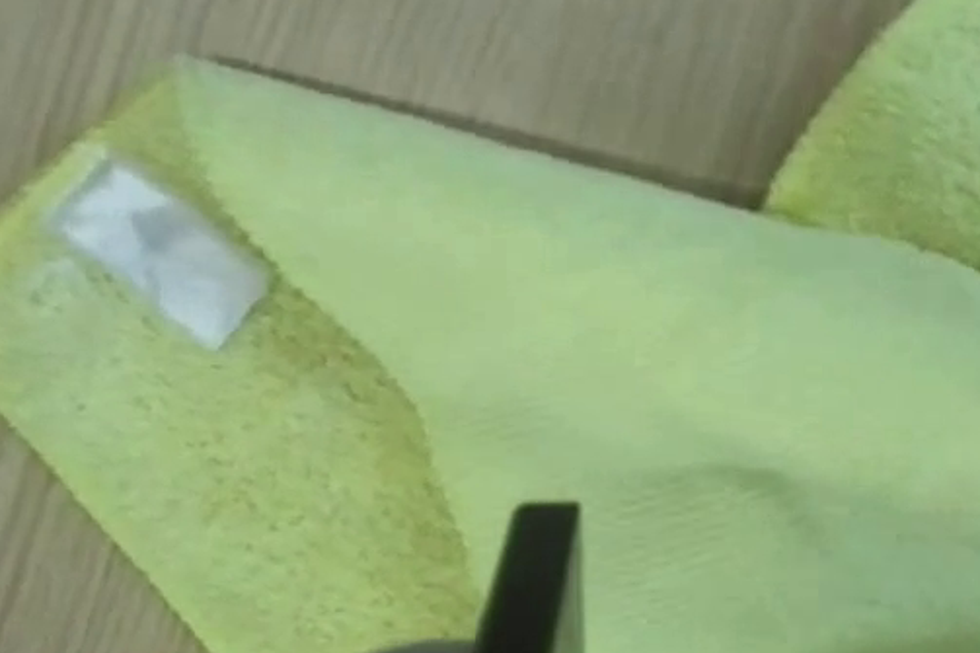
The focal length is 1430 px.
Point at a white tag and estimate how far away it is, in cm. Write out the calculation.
Location: (125, 223)
Endpoints: (79, 185), (246, 314)
Span in the image = √((246 − 79)² + (314 − 185)²) = 211 px
Real span ≈ 3.7 cm
Depth = focal length × real span ÷ span in the image = 1430 × 3.7 ÷ 211 = 25.1 cm
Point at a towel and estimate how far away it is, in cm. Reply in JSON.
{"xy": [975, 418], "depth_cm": 20.3}
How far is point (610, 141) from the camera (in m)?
0.250
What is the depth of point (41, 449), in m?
0.256
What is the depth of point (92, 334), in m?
0.252
